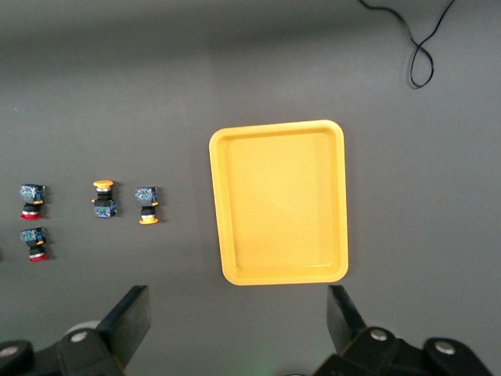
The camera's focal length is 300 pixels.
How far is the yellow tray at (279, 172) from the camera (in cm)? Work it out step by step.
Real size ≈ 33.4 cm
Opposite edges: (275, 124), (284, 283)
Size in pixels = sqrt((284 - 275)^2 + (283 - 124)^2) = 159 px
Distance from the camera = focal length * real size / size in pixels = 300 * 33.4 / 159 = 63.0 cm
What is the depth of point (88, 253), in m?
0.716
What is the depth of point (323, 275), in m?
0.641
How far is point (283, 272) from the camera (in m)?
0.660
